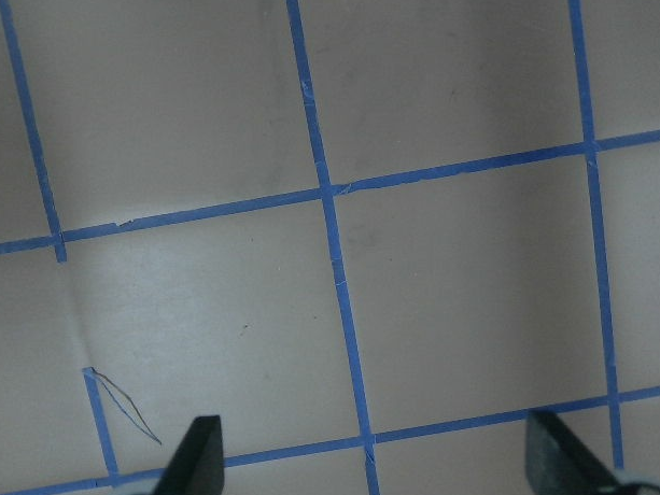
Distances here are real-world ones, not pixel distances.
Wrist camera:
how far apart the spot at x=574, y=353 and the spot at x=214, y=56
around 16.7 inches
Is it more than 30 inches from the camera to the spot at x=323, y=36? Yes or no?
no
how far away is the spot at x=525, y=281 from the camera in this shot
around 18.1 inches
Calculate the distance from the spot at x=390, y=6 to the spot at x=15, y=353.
around 18.1 inches
